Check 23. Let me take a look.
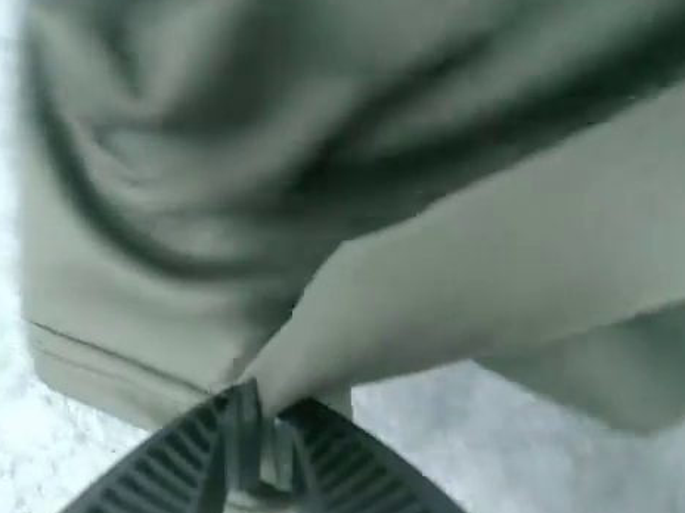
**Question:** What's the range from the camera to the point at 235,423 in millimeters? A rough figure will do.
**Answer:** Roughly 116 mm.

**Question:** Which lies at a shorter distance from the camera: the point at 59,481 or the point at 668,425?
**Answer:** The point at 668,425.

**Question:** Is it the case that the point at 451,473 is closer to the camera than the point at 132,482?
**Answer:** No.

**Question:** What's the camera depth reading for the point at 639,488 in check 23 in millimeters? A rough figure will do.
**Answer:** Roughly 195 mm.

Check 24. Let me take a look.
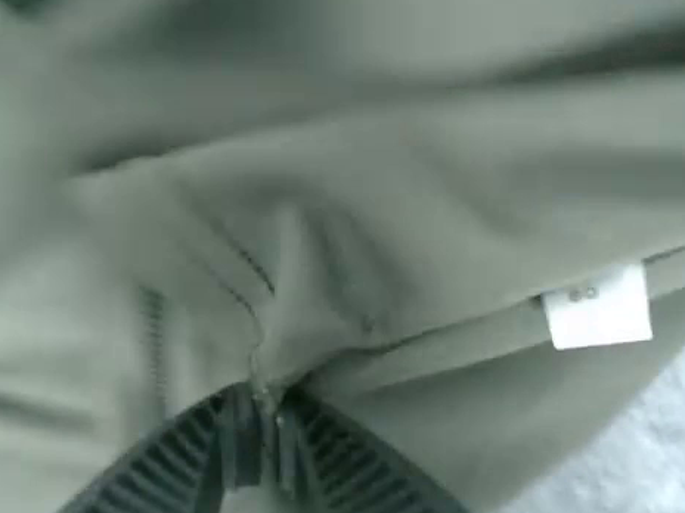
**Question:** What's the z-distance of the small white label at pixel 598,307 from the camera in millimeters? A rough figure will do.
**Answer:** Roughly 149 mm.

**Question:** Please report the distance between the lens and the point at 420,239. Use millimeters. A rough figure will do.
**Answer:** Roughly 149 mm.

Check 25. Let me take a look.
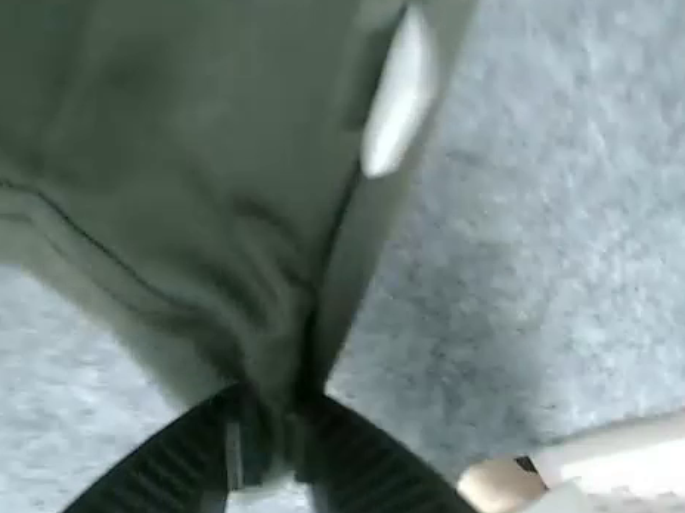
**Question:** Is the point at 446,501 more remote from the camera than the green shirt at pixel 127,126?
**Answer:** No.

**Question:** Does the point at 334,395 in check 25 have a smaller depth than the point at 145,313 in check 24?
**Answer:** No.

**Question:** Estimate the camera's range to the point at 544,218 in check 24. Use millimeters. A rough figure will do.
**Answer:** Roughly 145 mm.

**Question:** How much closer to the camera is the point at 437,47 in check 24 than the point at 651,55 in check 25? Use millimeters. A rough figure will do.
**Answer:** 29 mm.

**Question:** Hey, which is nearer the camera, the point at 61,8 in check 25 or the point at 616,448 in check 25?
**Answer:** The point at 61,8 in check 25.

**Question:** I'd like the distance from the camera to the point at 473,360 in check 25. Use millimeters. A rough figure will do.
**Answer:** Roughly 205 mm.

